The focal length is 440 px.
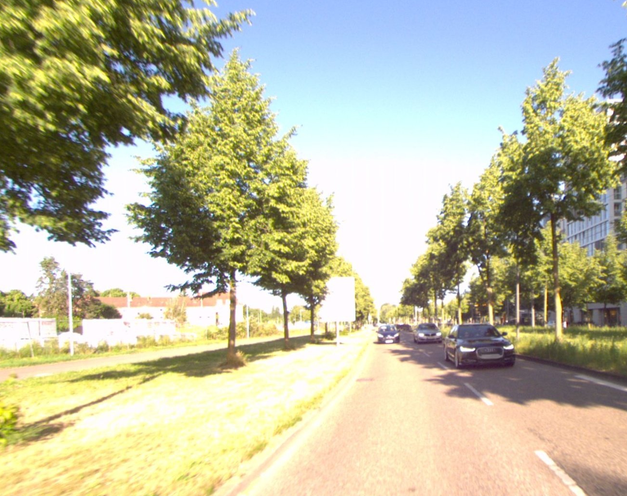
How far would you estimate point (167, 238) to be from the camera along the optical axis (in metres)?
18.1

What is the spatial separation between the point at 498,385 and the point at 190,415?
22.7 feet

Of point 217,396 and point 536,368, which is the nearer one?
point 217,396

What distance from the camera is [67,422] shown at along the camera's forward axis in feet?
29.2

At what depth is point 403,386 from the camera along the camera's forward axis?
10833mm

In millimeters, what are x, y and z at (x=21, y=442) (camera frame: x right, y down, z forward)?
(-3824, 2676, 6640)

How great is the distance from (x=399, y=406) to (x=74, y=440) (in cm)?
536

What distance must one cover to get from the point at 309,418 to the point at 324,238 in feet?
58.8

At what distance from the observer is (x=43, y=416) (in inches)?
375

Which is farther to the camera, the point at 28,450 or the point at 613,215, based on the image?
the point at 613,215

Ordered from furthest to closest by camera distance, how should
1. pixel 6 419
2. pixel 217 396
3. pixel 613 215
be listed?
1. pixel 613 215
2. pixel 217 396
3. pixel 6 419

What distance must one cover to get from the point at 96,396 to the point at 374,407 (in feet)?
24.0

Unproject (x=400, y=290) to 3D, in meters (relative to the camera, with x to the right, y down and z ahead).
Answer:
(15.13, 7.04, 73.65)

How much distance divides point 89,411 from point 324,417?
513 cm

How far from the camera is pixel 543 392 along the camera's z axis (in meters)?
8.30

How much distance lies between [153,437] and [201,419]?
100 cm

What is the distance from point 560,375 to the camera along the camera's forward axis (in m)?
10.6

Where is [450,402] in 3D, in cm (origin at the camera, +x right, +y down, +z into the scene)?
(278, 309, 820)

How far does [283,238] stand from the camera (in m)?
16.9

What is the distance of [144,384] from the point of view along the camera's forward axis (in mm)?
13794

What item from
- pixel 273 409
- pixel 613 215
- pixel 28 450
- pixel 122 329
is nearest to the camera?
pixel 28 450

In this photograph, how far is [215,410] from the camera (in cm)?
898
